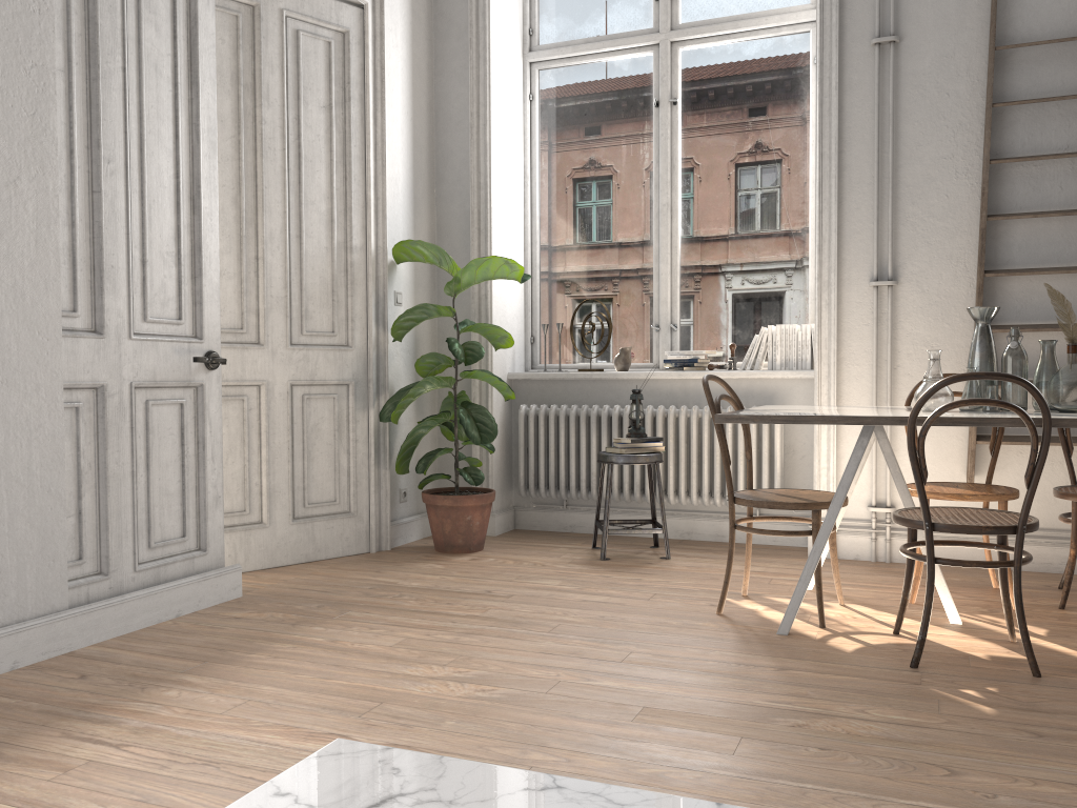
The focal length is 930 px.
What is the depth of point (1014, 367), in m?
3.32
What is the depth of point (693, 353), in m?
5.25
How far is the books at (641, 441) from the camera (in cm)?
482.3
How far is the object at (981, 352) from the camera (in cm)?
350.0
